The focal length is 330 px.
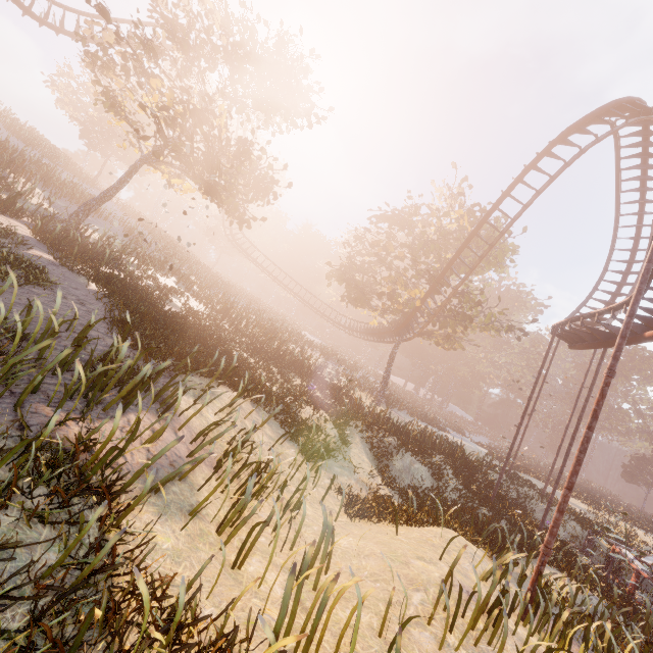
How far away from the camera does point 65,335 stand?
6.89 metres

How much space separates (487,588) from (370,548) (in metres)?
3.09

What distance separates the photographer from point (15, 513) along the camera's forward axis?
3.05m

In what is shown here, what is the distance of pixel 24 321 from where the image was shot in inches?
223

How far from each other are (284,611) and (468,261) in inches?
1151

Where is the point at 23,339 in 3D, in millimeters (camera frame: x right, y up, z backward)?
(-4915, -207, -5305)

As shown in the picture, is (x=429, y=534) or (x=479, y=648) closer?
(x=479, y=648)

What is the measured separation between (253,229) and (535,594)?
53719 mm

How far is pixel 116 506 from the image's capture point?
11.7 feet

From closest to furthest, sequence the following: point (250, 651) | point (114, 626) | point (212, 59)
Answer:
point (114, 626) → point (250, 651) → point (212, 59)

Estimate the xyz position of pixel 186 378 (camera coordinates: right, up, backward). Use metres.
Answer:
(-3.24, -1.19, -7.55)

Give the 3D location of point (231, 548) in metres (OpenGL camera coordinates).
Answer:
(-1.41, -3.27, -4.82)

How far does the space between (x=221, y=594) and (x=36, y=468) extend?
2531 millimetres

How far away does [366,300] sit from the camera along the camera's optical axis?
27719 mm

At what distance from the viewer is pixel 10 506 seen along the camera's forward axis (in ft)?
10.1

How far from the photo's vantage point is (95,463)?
160 inches

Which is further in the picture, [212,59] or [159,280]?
[159,280]

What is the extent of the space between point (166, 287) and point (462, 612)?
2073 cm

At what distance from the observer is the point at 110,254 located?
16906 mm

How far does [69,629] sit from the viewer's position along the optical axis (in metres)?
2.70

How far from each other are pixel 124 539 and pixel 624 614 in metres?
12.5

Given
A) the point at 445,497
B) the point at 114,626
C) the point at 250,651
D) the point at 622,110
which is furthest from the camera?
the point at 622,110
